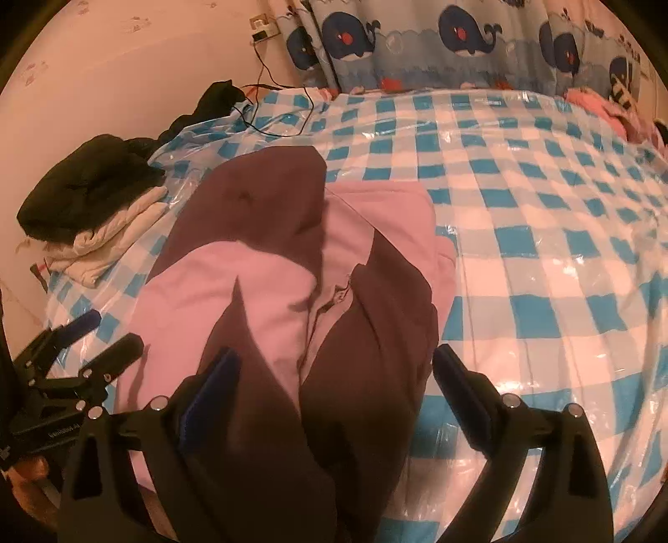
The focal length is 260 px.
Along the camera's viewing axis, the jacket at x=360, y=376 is 12.3 centimeters out.
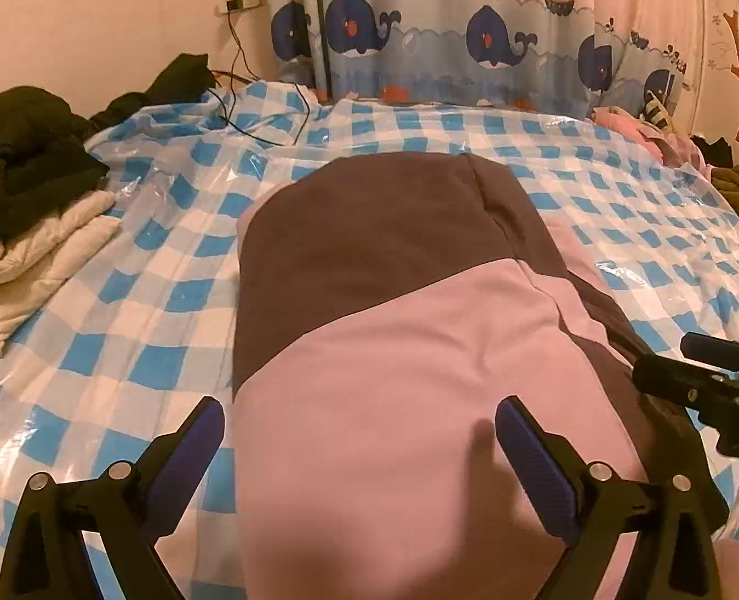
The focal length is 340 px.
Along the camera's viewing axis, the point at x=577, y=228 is 48.8 centimeters out.
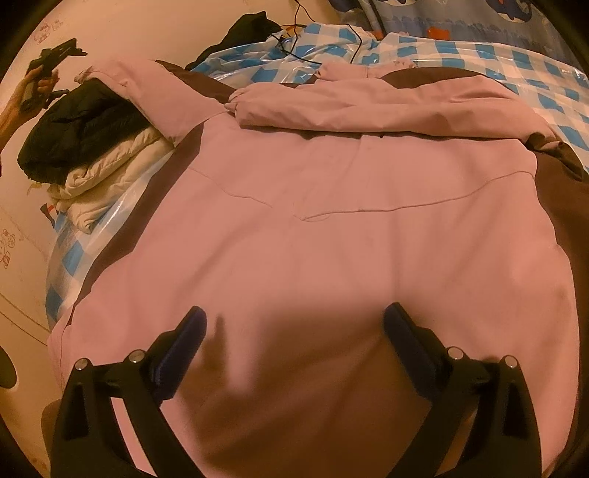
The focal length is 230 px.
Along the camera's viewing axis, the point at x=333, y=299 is 11.8 centimeters out.
